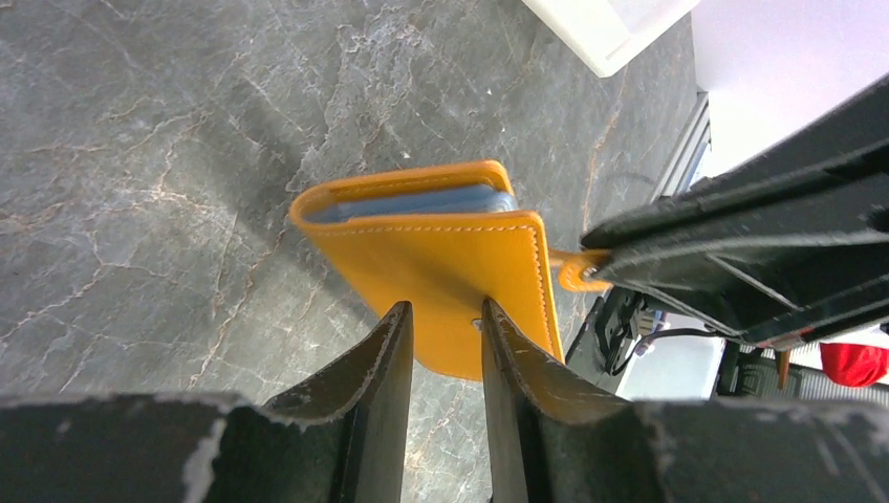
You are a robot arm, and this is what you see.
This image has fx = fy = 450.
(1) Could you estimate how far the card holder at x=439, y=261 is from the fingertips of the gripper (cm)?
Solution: It's 2.1 cm.
